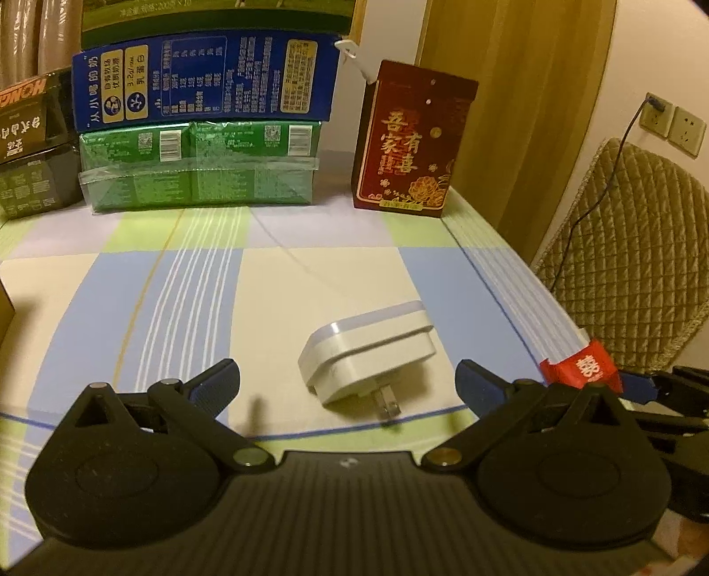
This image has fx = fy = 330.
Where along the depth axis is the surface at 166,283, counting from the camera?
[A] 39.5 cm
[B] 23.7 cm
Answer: [B] 23.7 cm
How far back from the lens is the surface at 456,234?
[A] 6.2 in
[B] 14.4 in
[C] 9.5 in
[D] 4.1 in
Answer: [B] 14.4 in
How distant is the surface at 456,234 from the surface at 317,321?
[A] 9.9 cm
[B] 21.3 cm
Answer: [B] 21.3 cm
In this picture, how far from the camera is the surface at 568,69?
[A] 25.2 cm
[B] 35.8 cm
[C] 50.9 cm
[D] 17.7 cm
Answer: [C] 50.9 cm
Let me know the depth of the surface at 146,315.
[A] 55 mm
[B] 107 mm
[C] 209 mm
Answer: [C] 209 mm
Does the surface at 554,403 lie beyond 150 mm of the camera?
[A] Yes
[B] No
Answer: [B] No
